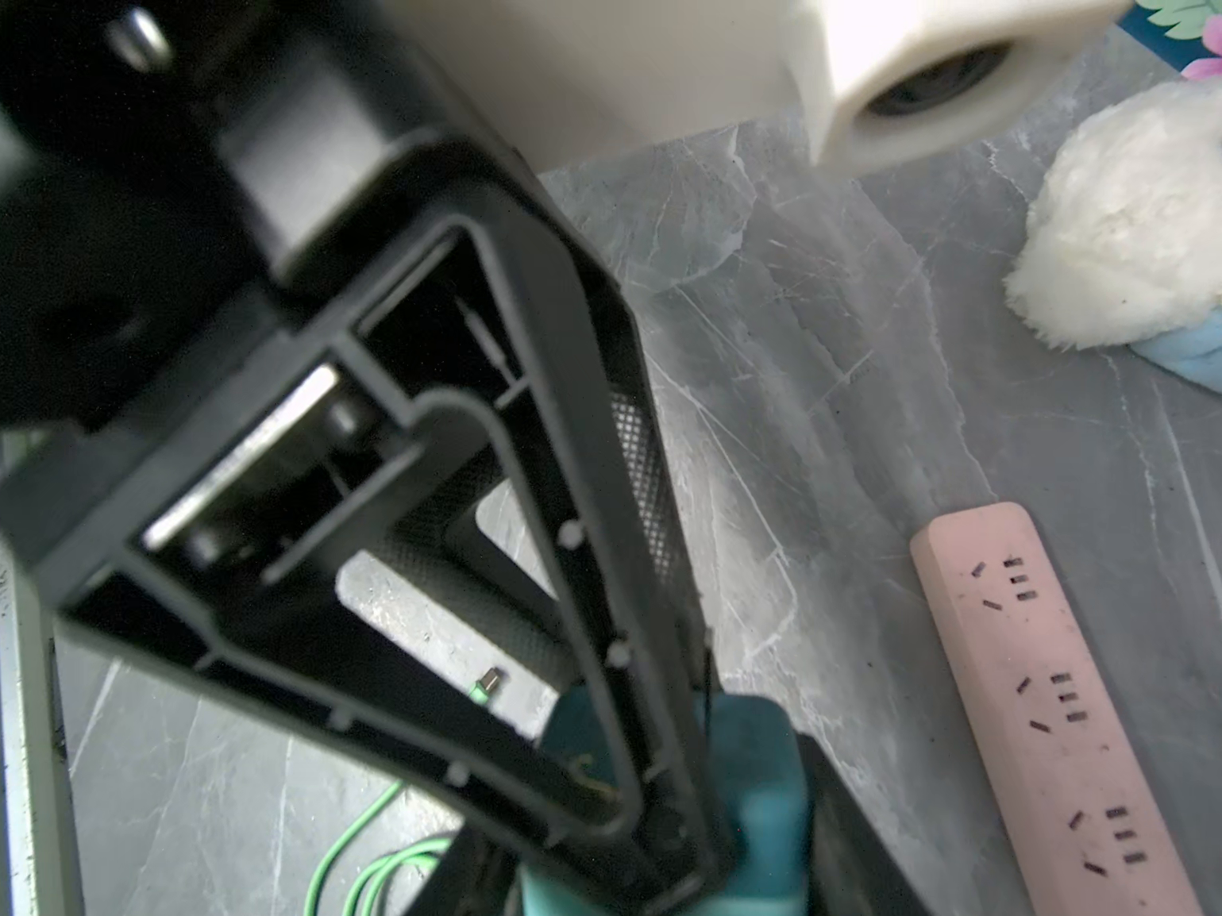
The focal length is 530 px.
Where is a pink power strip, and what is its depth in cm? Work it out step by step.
Location: (1112, 894)
Endpoints: (987, 773), (1118, 717)
Size in the image = sqrt((1118 - 987)^2 + (773 - 717)^2) = 142 px
True size: about 5.1 cm
Distance = focal length * true size / size in the image = 530 * 5.1 / 142 = 19.0 cm
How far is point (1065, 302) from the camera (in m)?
0.230
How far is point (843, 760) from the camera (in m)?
0.223
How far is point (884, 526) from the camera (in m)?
0.256
